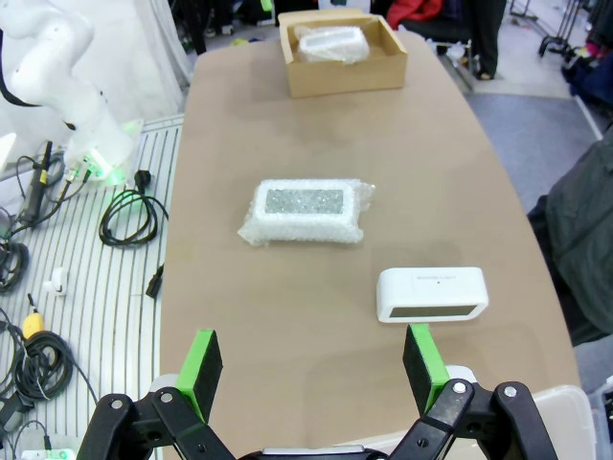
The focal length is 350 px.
distance camera point (379, 293) Answer: 41.6 cm.
Estimate how far from the lens point (503, 59) is. Answer: 234.2 cm.
Next: depth of point (55, 38) minus depth of point (559, 375). Answer: 8.8 cm.
For point (130, 273) and point (298, 363), which is farther from the camera? Answer: Point (130, 273).
What's the camera's distance to point (134, 318)? Answer: 60.8 cm.
